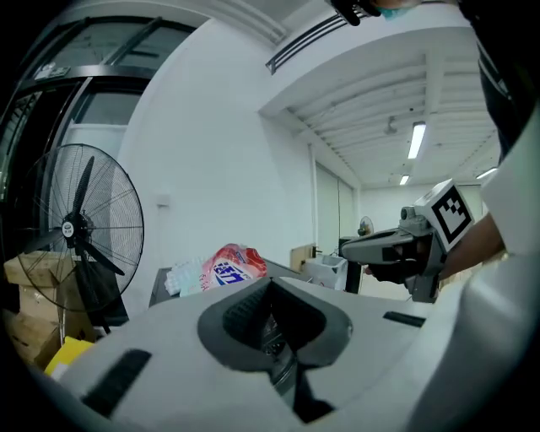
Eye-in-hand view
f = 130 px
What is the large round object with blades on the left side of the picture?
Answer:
A fan
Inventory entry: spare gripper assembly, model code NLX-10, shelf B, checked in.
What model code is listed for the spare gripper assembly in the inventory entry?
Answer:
NLX-10
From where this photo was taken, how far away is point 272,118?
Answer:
1.44 m
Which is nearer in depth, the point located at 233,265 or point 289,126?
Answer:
The point located at 233,265
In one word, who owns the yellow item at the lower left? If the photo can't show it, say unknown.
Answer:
Unknown
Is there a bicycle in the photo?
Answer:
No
